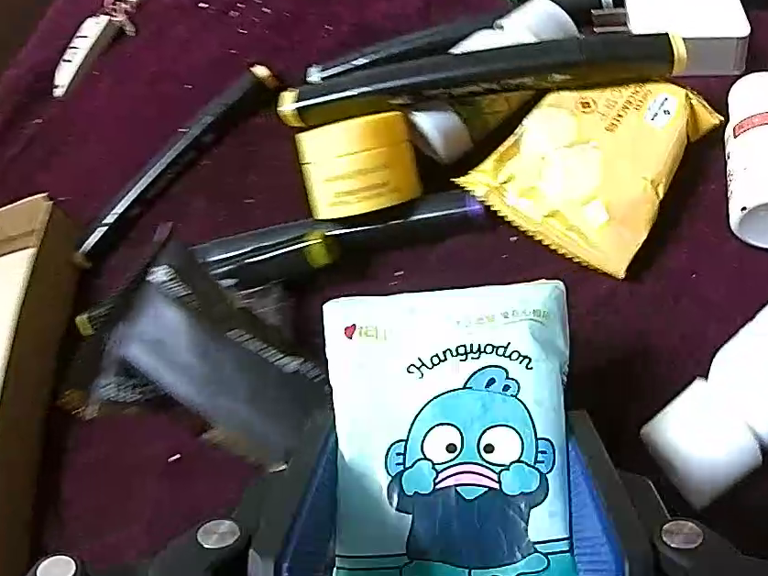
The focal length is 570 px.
If a strip of tape covers one side edge of the picture far enough to hide the yellow-lidded jar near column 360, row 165 but not the yellow snack packet near column 584, row 173, which edge is it on: left or right?
left
To bring the yellow snack packet near column 584, row 173 horizontally closer to the yellow-lidded jar, is moving it rightward in the image the wrong way?
yes
